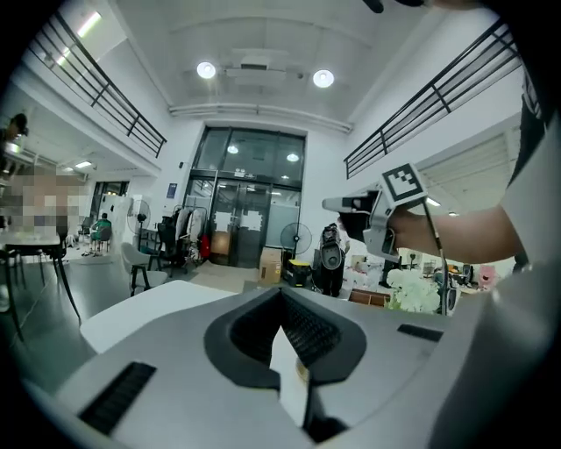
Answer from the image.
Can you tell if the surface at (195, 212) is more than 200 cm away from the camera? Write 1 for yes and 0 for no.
1
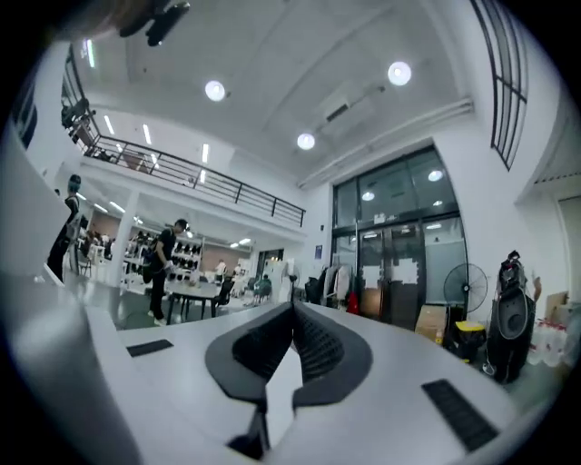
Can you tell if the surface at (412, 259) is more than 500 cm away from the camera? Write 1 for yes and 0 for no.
0
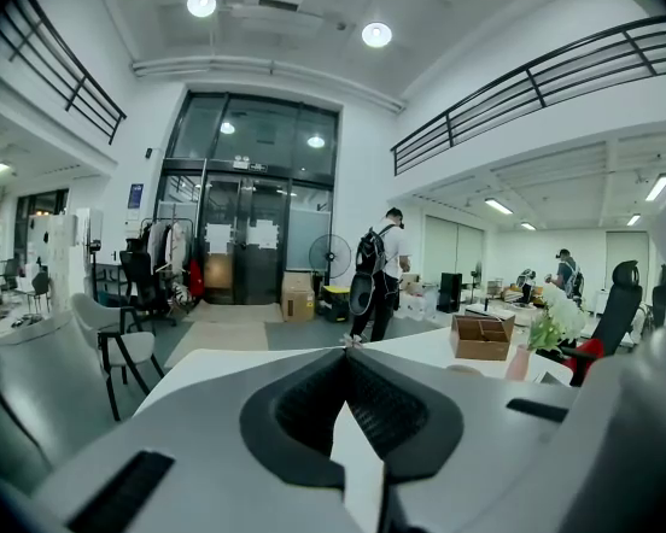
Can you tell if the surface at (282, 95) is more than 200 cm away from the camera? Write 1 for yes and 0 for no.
1
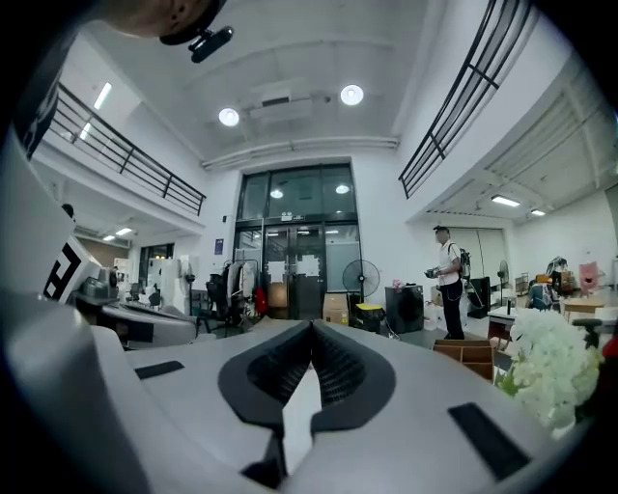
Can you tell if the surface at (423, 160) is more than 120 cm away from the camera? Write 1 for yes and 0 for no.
1
